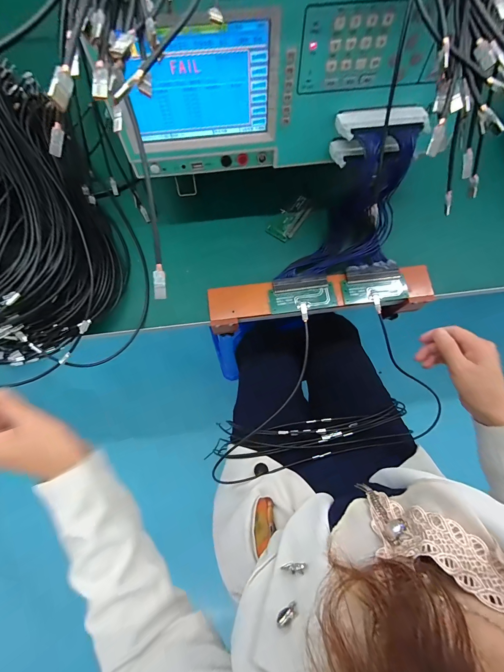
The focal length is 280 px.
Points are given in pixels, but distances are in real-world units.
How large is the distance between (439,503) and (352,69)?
0.429 meters

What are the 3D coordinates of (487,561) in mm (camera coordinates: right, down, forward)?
(169, 162, 200)

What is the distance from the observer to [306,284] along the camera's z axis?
1.370ft

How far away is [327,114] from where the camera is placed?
0.337m

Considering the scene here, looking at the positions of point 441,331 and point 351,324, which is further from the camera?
point 351,324

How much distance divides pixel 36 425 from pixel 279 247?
382mm

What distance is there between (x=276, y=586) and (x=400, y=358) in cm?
49.1

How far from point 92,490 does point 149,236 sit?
356 mm

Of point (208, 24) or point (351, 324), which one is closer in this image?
point (208, 24)

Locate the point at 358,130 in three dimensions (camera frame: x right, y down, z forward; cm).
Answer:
(12.0, -23.0, 31.1)

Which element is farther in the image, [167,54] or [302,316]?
[302,316]

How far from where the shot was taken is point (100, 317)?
0.394m

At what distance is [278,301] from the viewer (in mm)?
412

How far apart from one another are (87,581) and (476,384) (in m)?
0.460

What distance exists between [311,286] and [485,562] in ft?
1.091

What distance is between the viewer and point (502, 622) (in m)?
0.174

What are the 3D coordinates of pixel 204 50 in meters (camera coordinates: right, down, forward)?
(-0.046, -0.276, 0.269)

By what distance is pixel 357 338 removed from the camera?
0.589 m

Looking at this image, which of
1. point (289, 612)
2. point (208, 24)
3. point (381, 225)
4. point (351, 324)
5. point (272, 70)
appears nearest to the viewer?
point (289, 612)

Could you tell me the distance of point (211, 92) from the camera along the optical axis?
0.985 feet

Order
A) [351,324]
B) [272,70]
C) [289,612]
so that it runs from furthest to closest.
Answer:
[351,324] > [272,70] > [289,612]

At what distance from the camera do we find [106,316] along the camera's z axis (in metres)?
0.399

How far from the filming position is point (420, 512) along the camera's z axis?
0.764ft
